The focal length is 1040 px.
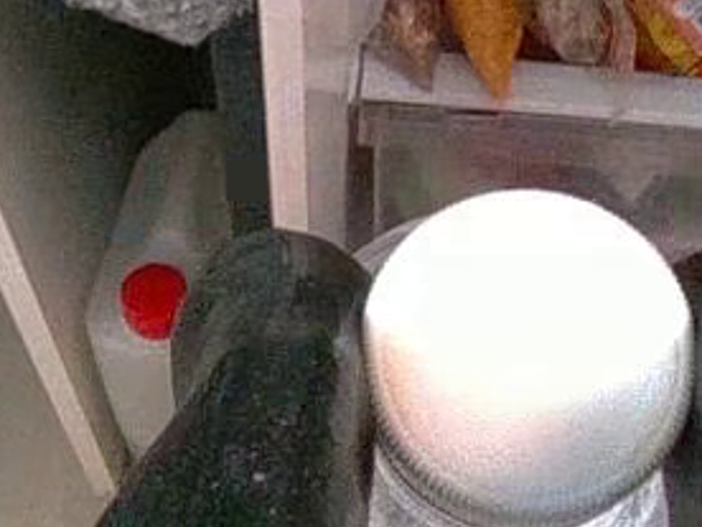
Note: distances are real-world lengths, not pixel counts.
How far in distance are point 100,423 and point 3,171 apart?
0.261 metres

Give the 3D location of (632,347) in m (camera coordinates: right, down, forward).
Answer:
(0.023, 0.007, 0.083)

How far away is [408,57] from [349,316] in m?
0.496

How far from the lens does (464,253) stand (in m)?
0.088

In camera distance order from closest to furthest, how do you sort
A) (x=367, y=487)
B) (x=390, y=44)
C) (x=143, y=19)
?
1. (x=367, y=487)
2. (x=143, y=19)
3. (x=390, y=44)

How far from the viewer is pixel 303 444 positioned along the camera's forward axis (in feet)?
0.221

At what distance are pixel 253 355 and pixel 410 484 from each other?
2.2cm

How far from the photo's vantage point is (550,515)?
83mm

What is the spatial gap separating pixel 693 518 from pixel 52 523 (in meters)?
0.780

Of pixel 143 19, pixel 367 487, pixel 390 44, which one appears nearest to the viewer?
pixel 367 487

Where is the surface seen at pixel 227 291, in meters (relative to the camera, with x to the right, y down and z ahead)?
(-0.010, 0.002, 0.088)

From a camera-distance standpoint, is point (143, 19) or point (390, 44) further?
point (390, 44)

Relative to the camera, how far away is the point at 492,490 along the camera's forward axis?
0.271 ft

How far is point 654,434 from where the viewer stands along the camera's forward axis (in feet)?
0.270

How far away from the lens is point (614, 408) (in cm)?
8.2

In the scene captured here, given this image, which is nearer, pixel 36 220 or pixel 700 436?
pixel 700 436

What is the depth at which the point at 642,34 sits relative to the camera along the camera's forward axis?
568 millimetres

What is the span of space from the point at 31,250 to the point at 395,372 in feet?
1.737

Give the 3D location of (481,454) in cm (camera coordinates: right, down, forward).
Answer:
(1.0, 1.5, 8.2)

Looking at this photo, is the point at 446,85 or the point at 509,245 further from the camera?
the point at 446,85

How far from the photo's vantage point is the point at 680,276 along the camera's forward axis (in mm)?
91

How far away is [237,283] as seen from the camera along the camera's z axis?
8.8 centimetres
